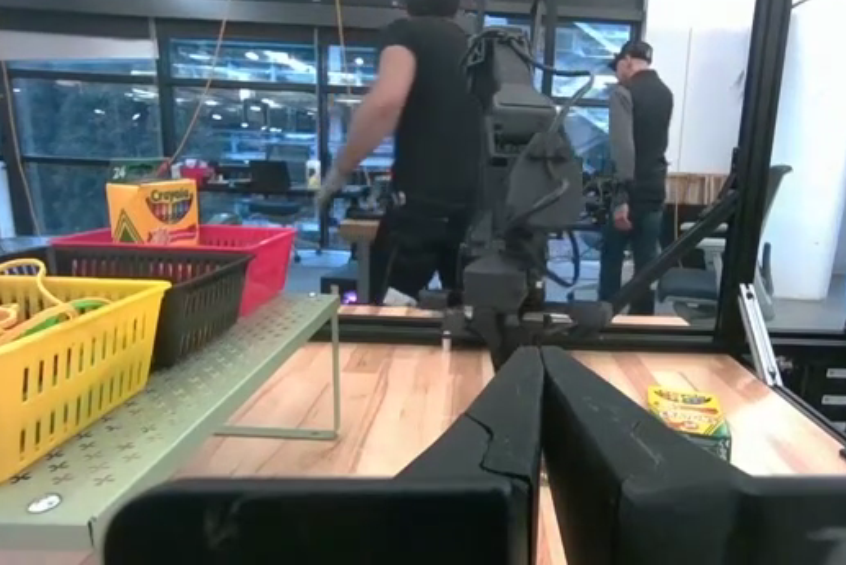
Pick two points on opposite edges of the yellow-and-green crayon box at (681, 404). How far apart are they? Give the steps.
Physical size ≈ 9.9 cm
Endpoints: (650, 386), (730, 434)
Size in the image = √((730 - 650)² + (434 - 386)²) = 93 px
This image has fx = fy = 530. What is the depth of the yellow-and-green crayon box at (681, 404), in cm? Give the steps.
Depth = focal length × physical size / size in the image = 530 × 9.9 / 93 = 56.4 cm
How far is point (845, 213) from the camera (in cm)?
354.9
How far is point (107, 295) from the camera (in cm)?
27.8
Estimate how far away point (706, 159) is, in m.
3.89
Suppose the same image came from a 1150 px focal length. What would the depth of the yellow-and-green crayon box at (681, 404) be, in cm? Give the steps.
Depth = focal length × physical size / size in the image = 1150 × 9.9 / 93 = 122.4 cm
